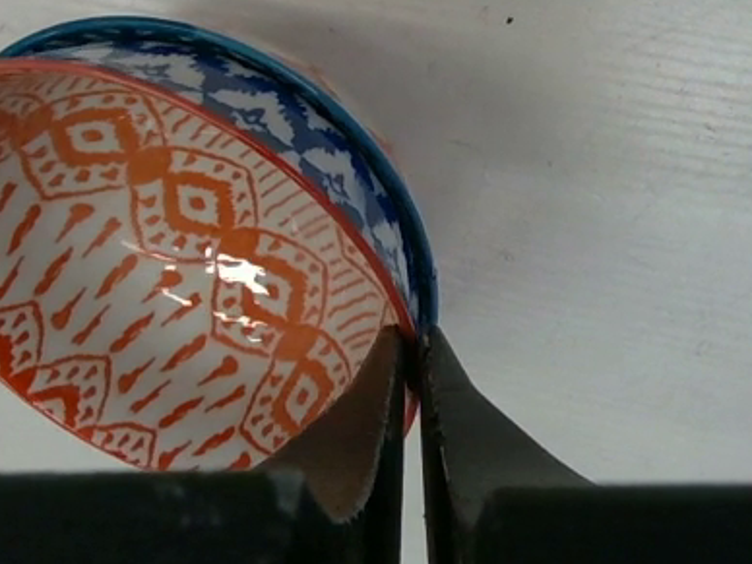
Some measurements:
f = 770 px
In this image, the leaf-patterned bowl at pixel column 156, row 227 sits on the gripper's left.
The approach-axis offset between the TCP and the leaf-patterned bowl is 4 cm.
